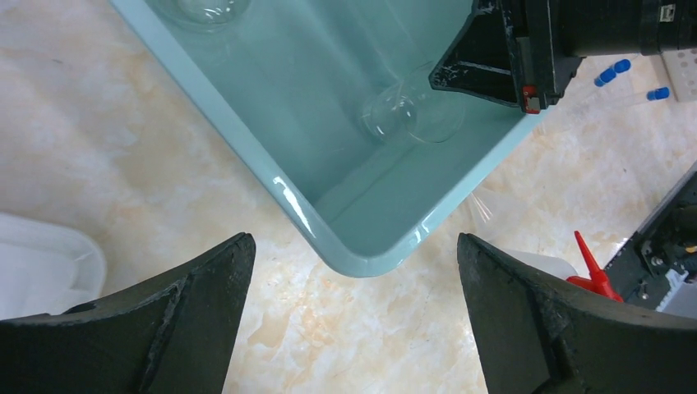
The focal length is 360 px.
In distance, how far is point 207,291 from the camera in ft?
0.335

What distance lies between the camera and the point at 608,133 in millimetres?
485

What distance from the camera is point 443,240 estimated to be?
1.267 ft

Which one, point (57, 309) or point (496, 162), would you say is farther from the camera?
point (57, 309)

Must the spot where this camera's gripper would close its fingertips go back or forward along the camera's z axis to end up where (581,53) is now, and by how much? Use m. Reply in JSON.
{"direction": "forward", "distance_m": 0.030}

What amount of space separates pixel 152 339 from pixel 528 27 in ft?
0.650

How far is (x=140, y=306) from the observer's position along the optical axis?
74 mm

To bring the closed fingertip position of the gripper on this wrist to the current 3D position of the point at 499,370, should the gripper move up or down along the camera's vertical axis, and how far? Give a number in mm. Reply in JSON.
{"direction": "down", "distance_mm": 33}

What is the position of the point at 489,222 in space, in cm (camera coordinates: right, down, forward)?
(15.6, 3.0, 40.9)

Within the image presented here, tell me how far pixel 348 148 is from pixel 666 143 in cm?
51.7

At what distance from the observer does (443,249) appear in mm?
387

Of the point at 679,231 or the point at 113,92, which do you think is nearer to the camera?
the point at 113,92

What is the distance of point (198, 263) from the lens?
10.5 centimetres

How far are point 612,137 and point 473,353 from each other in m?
0.353

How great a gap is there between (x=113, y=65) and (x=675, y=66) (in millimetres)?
710

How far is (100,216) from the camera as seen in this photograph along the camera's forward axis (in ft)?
0.890

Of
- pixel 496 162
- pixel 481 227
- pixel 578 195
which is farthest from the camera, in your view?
pixel 578 195

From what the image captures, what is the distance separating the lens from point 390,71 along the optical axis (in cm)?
35.7

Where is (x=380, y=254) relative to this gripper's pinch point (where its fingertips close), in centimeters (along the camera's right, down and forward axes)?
(1.4, 1.2, 4.3)

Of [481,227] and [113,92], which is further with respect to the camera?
[481,227]

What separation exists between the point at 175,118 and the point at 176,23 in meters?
0.077

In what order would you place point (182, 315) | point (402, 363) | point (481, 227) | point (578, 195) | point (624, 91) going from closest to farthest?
point (182, 315)
point (402, 363)
point (481, 227)
point (578, 195)
point (624, 91)

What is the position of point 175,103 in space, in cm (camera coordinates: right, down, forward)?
(-14.7, -7.7, 29.0)

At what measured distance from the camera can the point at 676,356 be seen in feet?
0.163

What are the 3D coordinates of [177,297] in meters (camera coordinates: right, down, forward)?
(-0.043, 0.025, 0.086)

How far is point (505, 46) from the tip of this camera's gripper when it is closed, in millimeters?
149

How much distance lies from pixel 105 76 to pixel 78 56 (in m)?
0.022
